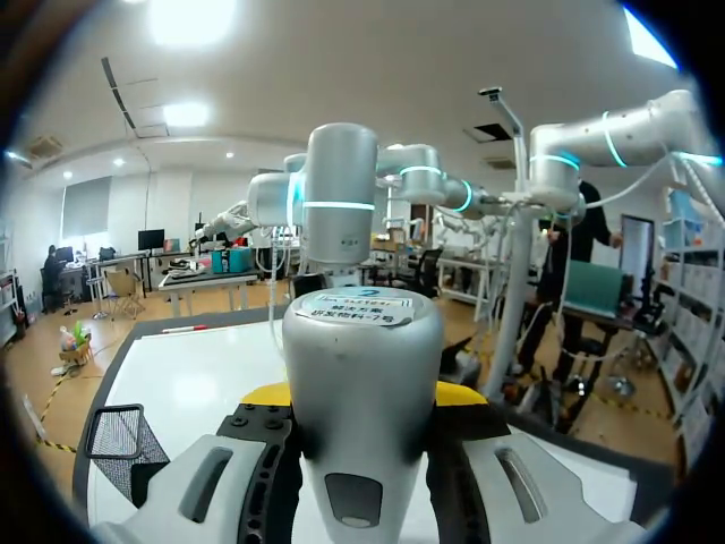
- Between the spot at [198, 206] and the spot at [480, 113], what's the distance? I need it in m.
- roughly 5.10 meters
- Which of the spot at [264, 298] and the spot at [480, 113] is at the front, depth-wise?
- the spot at [480, 113]
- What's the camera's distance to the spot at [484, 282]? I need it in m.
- roughly 2.84 meters
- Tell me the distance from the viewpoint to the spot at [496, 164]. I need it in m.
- roughly 3.70 meters
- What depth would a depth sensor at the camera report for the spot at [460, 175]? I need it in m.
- roughly 4.65 meters
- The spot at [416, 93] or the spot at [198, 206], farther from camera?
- the spot at [198, 206]
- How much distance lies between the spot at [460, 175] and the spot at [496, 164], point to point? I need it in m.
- roughly 1.04 meters
